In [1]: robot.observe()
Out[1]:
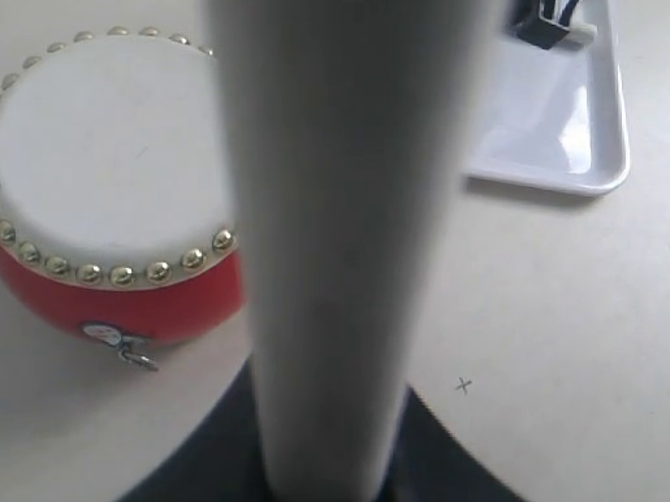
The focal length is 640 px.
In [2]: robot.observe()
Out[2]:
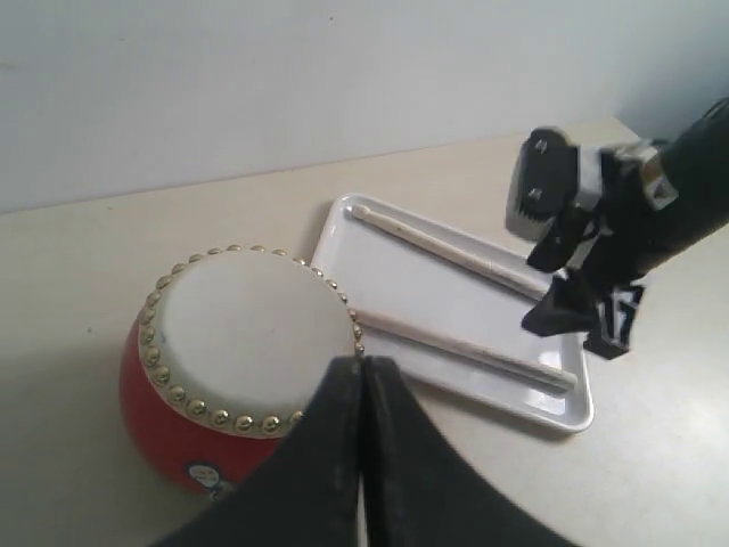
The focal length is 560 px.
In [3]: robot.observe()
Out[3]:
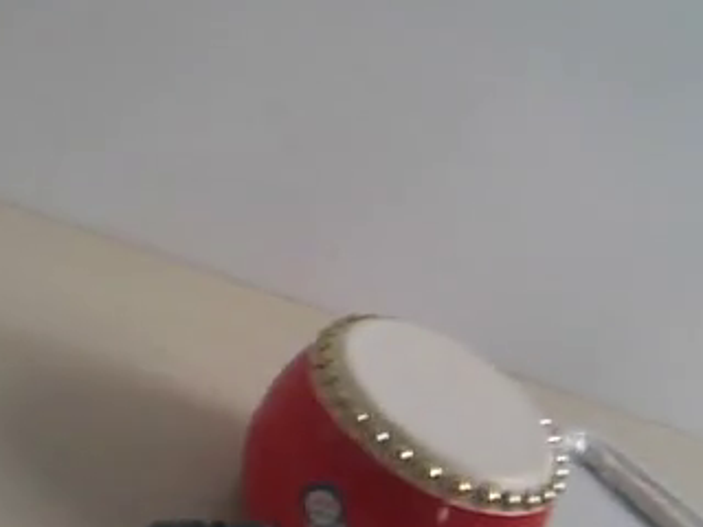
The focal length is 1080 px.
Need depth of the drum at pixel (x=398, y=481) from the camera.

It's roughly 45 cm from the lens.

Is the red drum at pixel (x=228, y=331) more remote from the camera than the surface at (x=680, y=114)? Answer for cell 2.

no

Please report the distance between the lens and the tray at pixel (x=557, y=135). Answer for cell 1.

It's about 43 cm away.

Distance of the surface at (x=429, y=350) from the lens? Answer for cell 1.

I'd estimate 36 cm.

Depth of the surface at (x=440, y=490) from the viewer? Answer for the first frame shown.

I'd say 7 cm.

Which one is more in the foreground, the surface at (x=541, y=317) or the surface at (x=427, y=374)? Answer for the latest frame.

It looks like the surface at (x=427, y=374) is nearer.

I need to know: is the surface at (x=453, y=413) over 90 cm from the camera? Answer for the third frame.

no

